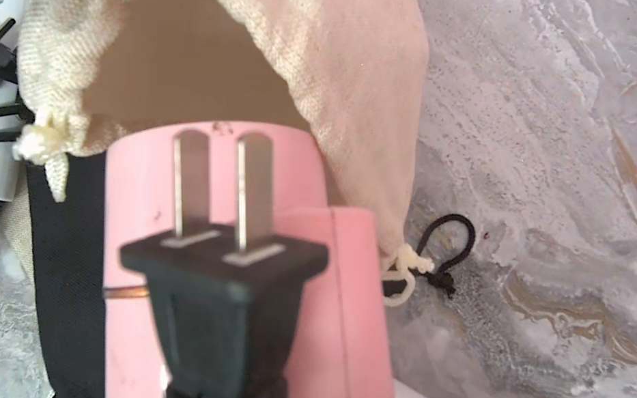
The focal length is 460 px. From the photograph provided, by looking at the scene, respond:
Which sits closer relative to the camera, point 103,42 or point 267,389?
point 267,389

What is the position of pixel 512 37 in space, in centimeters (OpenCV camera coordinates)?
(12.0, -9.4, 28.2)

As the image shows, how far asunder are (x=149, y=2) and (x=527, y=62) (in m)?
0.24

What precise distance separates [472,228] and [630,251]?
8.4cm

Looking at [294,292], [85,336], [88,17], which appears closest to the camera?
[294,292]

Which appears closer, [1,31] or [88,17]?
[88,17]

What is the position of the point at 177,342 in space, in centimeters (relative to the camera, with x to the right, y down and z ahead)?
(-1.9, 1.8, 6.3)

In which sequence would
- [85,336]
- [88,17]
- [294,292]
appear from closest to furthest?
[294,292] < [88,17] < [85,336]

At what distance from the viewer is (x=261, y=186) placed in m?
0.07

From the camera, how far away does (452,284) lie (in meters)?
0.25

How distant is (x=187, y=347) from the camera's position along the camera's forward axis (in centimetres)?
6.2

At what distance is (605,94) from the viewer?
27.1 centimetres

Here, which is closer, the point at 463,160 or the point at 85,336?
the point at 85,336

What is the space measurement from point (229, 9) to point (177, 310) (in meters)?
0.07

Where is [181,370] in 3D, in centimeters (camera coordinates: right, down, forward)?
(-1.9, 2.2, 6.4)

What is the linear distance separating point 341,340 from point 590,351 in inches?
9.00

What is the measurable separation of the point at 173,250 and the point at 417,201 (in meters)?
0.22

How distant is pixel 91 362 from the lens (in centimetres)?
24.1

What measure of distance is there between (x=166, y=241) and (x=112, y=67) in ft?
0.23

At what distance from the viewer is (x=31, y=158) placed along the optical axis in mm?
119

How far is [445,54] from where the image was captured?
283 millimetres

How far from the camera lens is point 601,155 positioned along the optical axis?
265 millimetres

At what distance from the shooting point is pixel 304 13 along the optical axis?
0.362 feet
